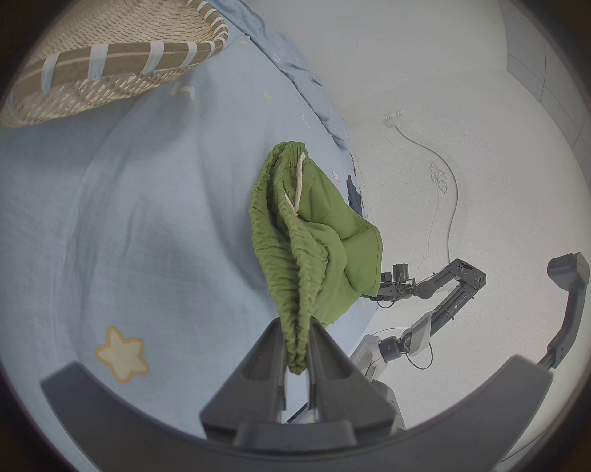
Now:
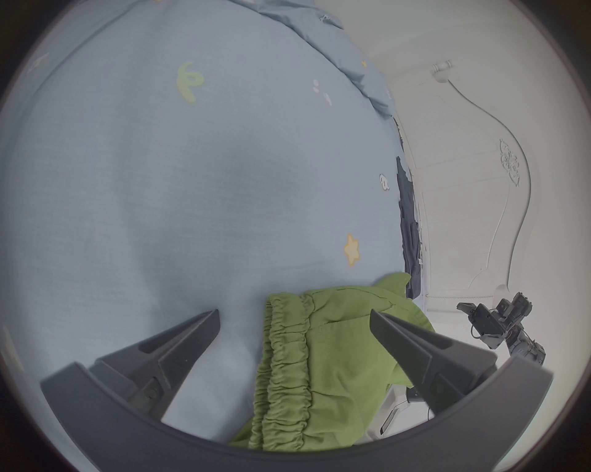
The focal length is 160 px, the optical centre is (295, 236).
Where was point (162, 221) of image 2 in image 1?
[264, 125]
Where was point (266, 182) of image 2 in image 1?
[286, 136]
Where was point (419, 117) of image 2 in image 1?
[369, 153]
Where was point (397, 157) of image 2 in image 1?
[349, 175]
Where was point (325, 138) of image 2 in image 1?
[305, 138]
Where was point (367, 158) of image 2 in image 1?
[325, 159]
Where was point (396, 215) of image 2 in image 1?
[344, 199]
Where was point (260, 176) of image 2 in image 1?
[285, 134]
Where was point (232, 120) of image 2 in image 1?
[278, 115]
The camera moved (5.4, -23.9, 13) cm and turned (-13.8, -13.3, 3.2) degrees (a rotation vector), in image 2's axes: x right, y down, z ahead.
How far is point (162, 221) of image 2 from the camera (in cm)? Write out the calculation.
Same point in image 1: (264, 125)
Lens distortion: too large to triangulate
Depth by eye ~ 6.9 cm
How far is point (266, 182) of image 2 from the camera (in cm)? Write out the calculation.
Same point in image 1: (286, 136)
Lens distortion: too large to triangulate
Depth by eye ~ 11.6 cm
